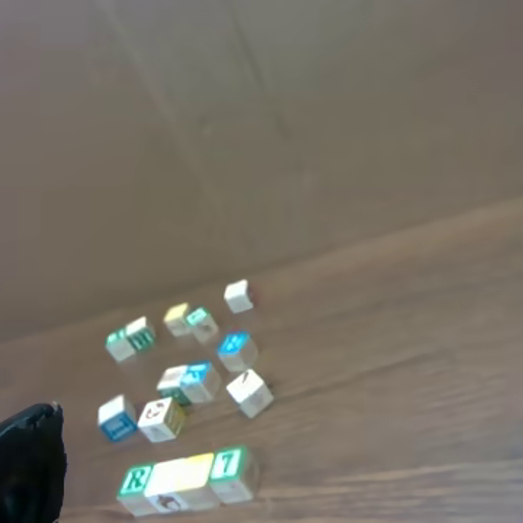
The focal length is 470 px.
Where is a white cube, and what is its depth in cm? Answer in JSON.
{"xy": [247, 387], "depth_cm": 45.5}
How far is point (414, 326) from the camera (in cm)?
47.8
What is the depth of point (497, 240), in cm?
54.6
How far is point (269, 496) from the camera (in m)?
0.377
